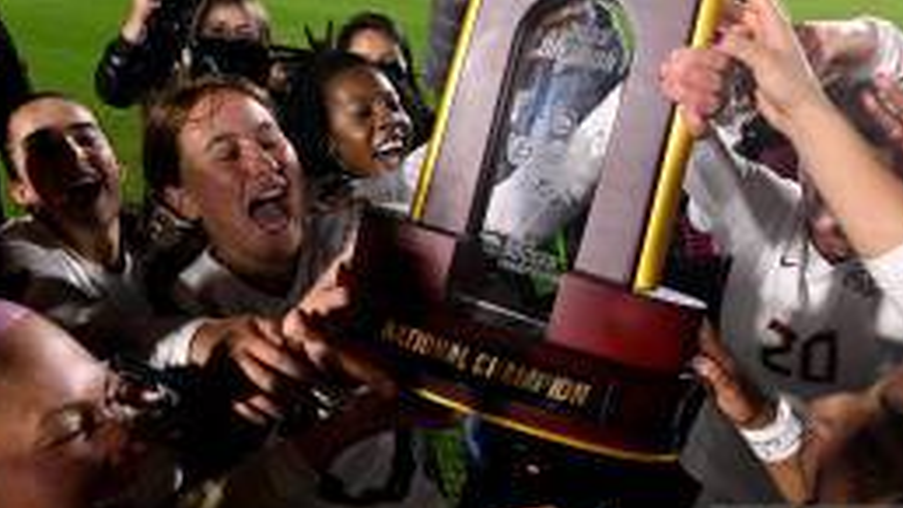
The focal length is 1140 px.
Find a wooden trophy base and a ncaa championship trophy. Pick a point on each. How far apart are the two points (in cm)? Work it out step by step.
Wooden trophy base: pixel (519, 359), depth: about 90.1 cm
Ncaa championship trophy: pixel (572, 110), depth: about 94.5 cm
Difference in the image plane: about 21.1 cm
Depth difference = 94.5 - 90.1 = 4.4 cm
Straight-line distance = sqrt(difference in the image plane^2 + depth difference^2) = sqrt(21.1^2 + 4.4^2) = 21.6 cm
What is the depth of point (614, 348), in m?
0.881
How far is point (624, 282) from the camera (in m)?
0.887
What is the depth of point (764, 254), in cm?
142.2
